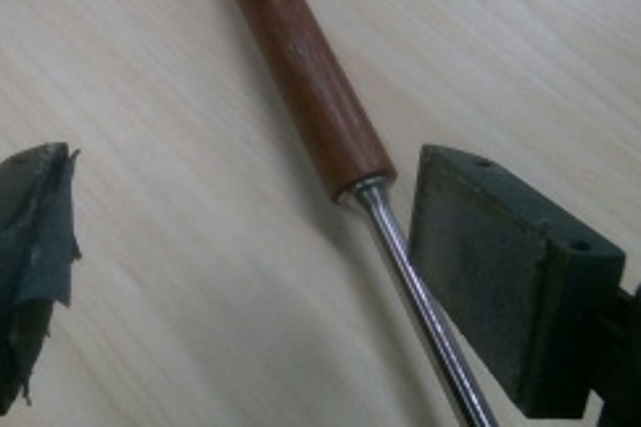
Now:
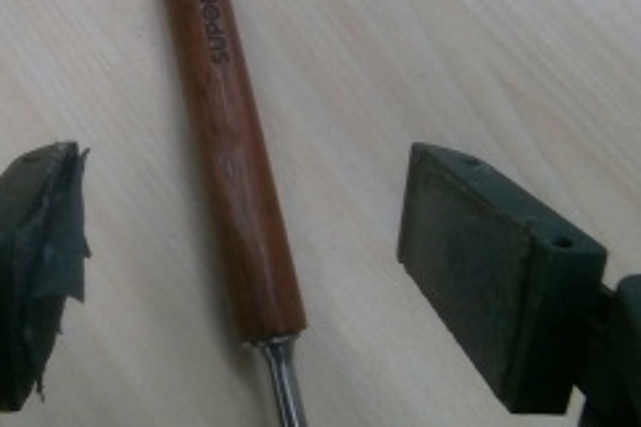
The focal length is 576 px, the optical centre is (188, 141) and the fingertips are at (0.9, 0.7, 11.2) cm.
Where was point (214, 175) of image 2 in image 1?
[287, 60]
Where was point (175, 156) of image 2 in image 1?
[243, 71]
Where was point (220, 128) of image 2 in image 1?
[285, 22]
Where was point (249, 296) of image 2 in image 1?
[334, 153]
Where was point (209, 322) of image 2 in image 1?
[298, 204]
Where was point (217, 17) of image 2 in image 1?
out of view
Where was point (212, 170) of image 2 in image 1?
[284, 57]
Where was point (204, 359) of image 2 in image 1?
[296, 236]
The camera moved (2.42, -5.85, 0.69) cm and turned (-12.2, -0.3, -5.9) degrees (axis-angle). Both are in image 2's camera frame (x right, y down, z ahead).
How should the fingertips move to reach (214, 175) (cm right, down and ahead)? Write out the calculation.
Match in image 1: (287, 60)
Lens distortion: small
With the camera's turn undone = (287, 60) rotated by (12.2, 0.3, 5.9) degrees = (310, -59)
Disparity in y = -59 - 175 = -234 px
Pixels from centre = -59 - 141 = -200 px
Depth = (focal length · move down - pixels from centre · move ahead) / disparity = (576 · (-5.85) - (-200) · 0.69) / (-234) = (-3369.6 - (-138)) / (-234) = -3231.6 / (-234) = 13.8 cm
Right of the camera = (x - centre x) · depth / focal length = (214 - 188) · 13.8 / 576 = 0.6 cm
Down from the camera = (y - centre y) · depth / focal length = (175 - 141) · 13.8 / 576 = 0.8 cm
From the fingertips = (right, down, depth) - fingertips = (0.6, 0.8, 13.8) - (0.9, 0.7, 11.2) = (-0.3, 0.1, 2.6) cm
Between the fingers? no
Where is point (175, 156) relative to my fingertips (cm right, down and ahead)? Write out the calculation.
Match in image 1: (243, 71)
Lens distortion: small
With the camera's turn undone = (243, 71) rotated by (12.2, 0.3, 5.9) degrees = (263, -52)
Disparity in y = -52 - 156 = -208 px
Pixels from centre = -52 - 141 = -193 px
Depth = (focal length · move down - pixels from centre · move ahead) / disparity = (576 · (-5.85) - (-193) · 0.69) / (-208) = (-3369.6 - (-133.17)) / (-208) = -3236.43 / (-208) = 15.6 cm
Right of the camera = (x - centre x) · depth / focal length = (175 - 188) · 15.6 / 576 = -0.4 cm
Down from the camera = (y - centre y) · depth / focal length = (156 - 141) · 15.6 / 576 = 0.4 cm
From the fingertips = (right, down, depth) - fingertips = (-0.4, 0.4, 15.6) - (0.9, 0.7, 11.2) = (-1.3, -0.3, 4.4) cm
Between the fingers? no
